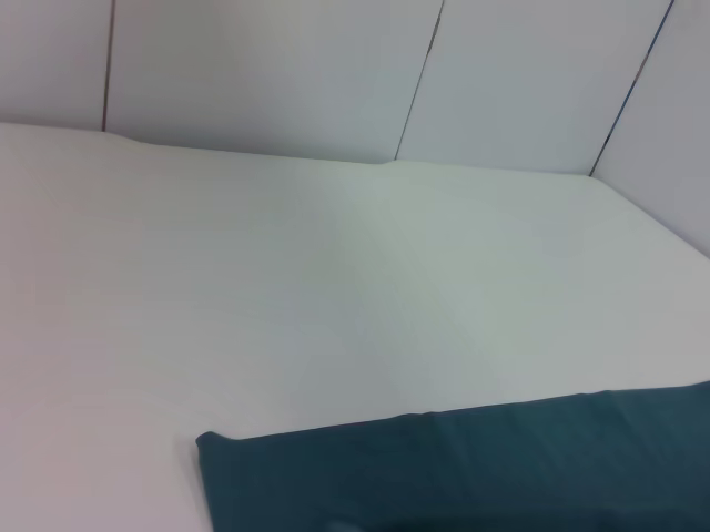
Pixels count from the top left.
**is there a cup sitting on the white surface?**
no, there's no cup on it.

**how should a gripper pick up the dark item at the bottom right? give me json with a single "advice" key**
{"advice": "pinch it by an edge or corner and lift slowly, since it looks soft and could bunch up"}

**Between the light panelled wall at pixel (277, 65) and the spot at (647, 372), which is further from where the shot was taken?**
The light panelled wall at pixel (277, 65)

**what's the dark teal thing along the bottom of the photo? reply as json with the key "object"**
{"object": "a piece of cloth"}

